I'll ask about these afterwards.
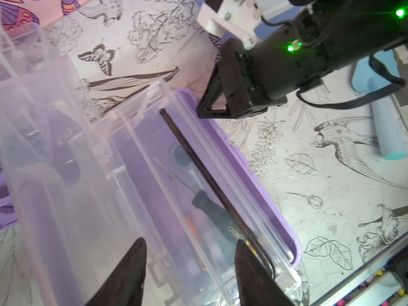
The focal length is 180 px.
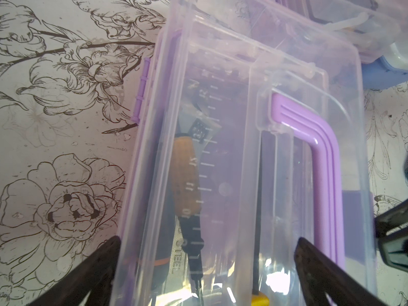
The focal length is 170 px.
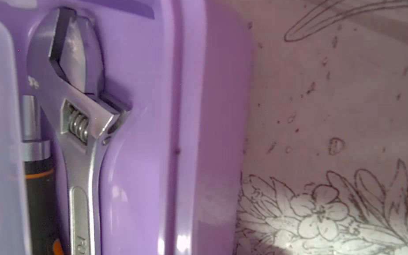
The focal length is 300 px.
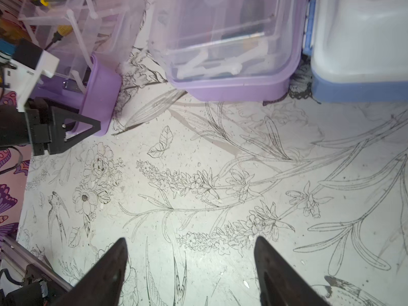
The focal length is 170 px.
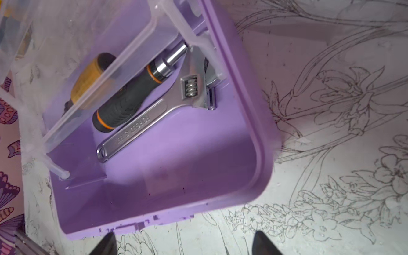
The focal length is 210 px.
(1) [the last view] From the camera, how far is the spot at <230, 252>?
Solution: 20.0 cm
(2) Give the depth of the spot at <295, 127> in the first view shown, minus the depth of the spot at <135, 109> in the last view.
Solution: 8.8 cm
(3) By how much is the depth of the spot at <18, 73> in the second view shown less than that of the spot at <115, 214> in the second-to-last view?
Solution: 17.3 cm
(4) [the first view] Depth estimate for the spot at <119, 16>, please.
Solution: 39.2 cm
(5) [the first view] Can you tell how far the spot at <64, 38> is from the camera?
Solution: 38.2 cm
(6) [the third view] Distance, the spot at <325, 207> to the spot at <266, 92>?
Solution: 4.9 cm
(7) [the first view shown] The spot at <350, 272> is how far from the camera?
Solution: 28.7 cm
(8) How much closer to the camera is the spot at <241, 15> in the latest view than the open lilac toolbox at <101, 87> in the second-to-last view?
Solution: 15.3 cm
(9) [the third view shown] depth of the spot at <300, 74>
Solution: 12.0 cm
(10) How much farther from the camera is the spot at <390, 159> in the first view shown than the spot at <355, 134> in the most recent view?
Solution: 16.5 cm
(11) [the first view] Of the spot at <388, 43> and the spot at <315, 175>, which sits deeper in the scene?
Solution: the spot at <315, 175>
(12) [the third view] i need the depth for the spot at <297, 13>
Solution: 11.7 cm
